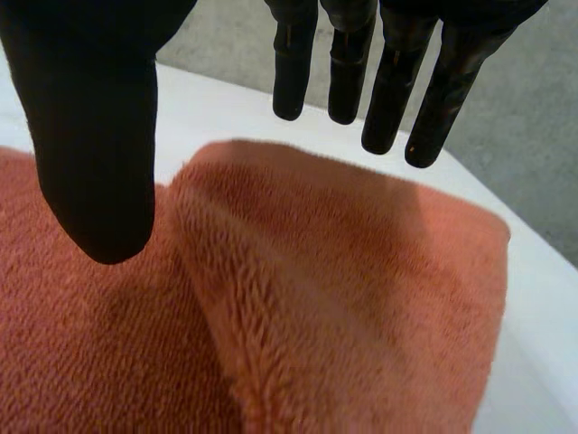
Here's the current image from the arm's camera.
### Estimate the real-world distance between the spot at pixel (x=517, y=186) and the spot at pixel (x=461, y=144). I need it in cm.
Roughly 14.3 cm.

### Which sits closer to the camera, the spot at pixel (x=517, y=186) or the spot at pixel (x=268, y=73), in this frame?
Closer: the spot at pixel (x=268, y=73)

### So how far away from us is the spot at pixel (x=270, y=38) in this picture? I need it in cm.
I'd estimate 53.5 cm.

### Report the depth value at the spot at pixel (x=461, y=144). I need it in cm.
About 60.9 cm.

